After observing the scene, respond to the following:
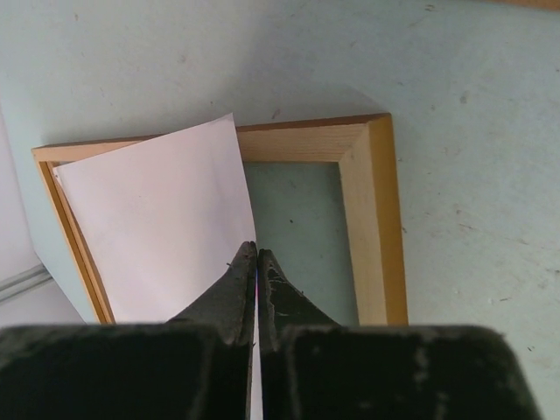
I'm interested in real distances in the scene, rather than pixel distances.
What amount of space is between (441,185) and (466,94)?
0.035 metres

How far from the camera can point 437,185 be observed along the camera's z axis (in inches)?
6.02

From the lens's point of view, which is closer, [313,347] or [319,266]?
[313,347]

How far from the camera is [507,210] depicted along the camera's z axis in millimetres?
139

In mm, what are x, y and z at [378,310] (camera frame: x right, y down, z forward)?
(44, 45, 169)

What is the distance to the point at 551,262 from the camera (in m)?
0.136

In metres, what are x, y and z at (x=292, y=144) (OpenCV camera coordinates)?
(0.005, -0.029, 0.167)

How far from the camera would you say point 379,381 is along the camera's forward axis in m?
0.032

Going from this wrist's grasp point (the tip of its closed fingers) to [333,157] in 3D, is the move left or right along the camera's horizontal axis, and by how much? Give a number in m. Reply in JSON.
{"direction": "right", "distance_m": 0.030}

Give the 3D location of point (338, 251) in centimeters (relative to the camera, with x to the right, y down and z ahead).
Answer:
(3.0, 2.2, 19.7)

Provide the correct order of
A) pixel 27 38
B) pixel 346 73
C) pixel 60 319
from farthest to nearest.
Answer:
pixel 60 319 → pixel 27 38 → pixel 346 73

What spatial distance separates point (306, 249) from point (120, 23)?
0.200 m

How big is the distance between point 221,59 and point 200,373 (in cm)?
19.7

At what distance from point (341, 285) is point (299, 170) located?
0.066 meters

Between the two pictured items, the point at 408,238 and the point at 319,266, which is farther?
the point at 319,266

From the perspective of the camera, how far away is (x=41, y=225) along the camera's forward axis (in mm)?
600

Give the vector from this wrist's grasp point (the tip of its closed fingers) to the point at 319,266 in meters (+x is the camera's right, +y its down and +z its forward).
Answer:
(0.030, 0.013, 0.060)

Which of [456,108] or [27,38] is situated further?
[27,38]

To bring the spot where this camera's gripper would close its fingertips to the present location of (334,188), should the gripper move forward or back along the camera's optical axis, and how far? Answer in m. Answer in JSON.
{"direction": "forward", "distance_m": 0.036}

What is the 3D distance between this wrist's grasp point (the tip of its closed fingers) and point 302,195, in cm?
6.1

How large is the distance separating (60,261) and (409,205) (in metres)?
0.615

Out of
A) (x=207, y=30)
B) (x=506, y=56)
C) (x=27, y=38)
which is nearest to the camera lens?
(x=506, y=56)

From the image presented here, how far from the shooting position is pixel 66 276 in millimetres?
610

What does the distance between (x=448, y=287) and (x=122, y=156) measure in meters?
0.235

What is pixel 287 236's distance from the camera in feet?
0.718

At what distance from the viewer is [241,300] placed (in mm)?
90

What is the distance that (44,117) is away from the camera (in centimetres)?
41.5
